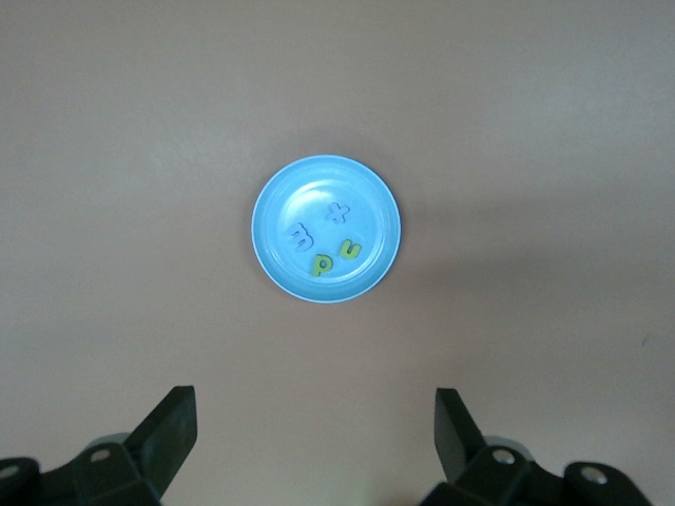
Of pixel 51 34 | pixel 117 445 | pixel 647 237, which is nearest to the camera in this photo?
pixel 117 445

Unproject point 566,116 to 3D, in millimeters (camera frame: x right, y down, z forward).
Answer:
(303, -189, 543)

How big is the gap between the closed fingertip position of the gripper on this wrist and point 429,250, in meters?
0.441

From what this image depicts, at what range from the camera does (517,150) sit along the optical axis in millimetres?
552

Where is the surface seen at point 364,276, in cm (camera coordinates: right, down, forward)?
(3.3, 2.7, 57.0)

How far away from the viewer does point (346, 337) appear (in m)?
0.602

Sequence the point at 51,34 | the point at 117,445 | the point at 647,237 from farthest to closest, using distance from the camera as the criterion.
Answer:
1. the point at 647,237
2. the point at 51,34
3. the point at 117,445

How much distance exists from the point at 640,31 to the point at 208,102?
56.9 centimetres

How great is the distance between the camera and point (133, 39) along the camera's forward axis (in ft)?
1.719

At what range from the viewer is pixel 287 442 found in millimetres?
634

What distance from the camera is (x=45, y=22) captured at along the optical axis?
1.707 ft

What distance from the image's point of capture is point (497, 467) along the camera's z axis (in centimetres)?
10.1

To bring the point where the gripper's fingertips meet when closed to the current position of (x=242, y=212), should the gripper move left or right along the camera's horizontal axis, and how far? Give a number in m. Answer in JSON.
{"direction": "left", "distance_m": 0.127}

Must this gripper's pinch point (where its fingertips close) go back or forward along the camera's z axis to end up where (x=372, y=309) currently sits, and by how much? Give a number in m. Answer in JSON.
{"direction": "forward", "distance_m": 0.429}

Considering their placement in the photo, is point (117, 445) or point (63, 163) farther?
point (63, 163)

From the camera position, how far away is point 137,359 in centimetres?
60.8

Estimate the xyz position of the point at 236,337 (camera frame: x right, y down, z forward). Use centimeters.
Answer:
(-15.3, 11.8, 60.1)

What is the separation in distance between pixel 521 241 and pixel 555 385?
232mm

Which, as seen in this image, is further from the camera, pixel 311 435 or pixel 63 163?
pixel 311 435

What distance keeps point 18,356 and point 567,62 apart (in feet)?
2.890

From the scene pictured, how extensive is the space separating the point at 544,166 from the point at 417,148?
0.177 m

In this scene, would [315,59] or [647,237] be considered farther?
[647,237]

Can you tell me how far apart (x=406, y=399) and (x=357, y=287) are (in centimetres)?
19.8

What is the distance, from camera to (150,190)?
56.1cm

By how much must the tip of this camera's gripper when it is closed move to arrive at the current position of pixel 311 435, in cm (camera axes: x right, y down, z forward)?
(-3.5, 21.5, 46.8)

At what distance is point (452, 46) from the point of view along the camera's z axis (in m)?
0.527

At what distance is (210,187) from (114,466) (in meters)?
0.498
